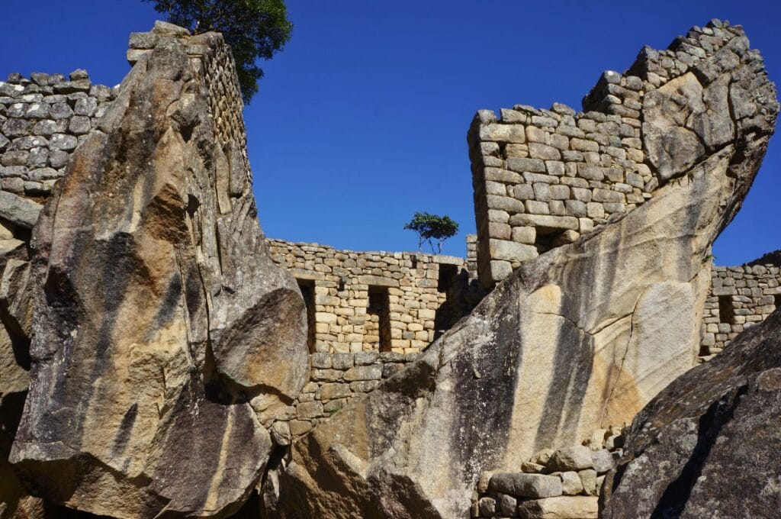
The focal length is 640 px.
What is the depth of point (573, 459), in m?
5.570
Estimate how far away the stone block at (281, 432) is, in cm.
692.2
